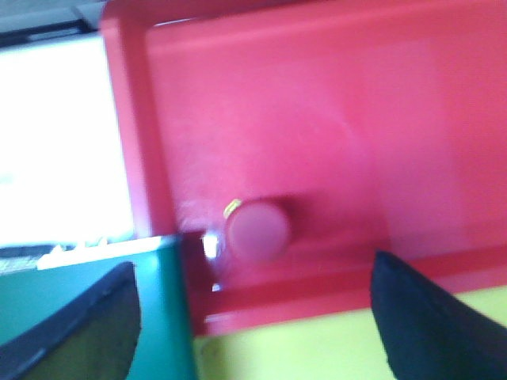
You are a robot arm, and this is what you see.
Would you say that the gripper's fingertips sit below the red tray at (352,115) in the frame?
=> Yes.
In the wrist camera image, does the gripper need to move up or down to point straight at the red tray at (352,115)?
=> The gripper should go up.
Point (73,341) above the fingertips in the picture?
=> No.
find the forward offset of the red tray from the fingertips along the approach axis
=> Roughly 201 mm ahead of the tips.
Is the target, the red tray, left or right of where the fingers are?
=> Right, that's it.
